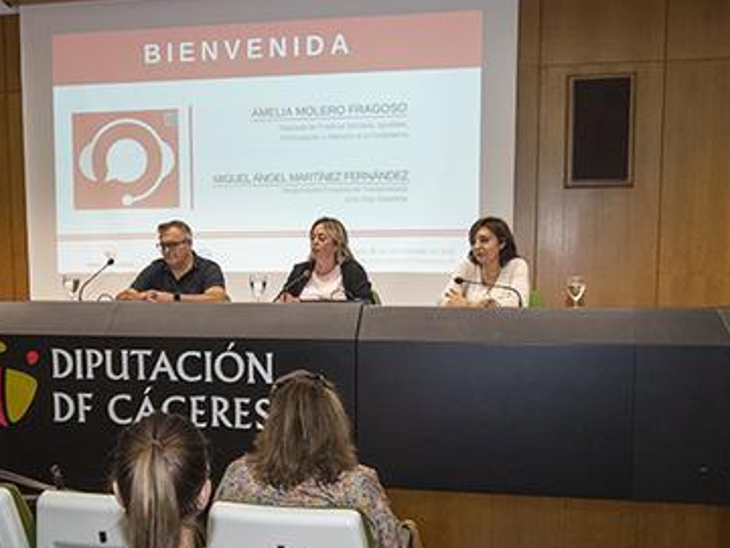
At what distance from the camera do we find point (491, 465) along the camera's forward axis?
12.0 feet

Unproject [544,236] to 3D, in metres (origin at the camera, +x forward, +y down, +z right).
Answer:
(6.28, -0.24, 1.20)

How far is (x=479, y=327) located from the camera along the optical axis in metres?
3.73

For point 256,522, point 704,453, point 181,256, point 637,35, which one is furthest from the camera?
point 637,35

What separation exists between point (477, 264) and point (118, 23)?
11.5ft

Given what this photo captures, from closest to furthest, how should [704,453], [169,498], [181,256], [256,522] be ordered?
[169,498]
[256,522]
[704,453]
[181,256]

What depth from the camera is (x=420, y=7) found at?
6.25 meters

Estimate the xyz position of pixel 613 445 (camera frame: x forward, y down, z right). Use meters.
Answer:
(3.57, 0.67, 0.96)

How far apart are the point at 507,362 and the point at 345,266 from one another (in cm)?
141

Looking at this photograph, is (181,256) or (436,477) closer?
(436,477)

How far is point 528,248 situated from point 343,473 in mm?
4071

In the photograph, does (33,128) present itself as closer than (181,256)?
No

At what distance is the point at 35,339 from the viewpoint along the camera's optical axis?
410cm

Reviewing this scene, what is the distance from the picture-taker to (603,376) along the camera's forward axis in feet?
11.8

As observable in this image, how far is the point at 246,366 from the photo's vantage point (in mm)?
3890

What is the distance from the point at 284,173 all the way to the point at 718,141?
2864 millimetres

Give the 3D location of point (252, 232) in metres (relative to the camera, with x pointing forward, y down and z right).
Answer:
(6.57, -0.29, -0.81)

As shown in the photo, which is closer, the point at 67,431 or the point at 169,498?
the point at 169,498

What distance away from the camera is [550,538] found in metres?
3.70

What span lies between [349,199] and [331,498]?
4.11 meters

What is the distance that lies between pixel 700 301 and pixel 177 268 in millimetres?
3440

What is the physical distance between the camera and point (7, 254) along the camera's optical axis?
7070mm

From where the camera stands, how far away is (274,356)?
386cm
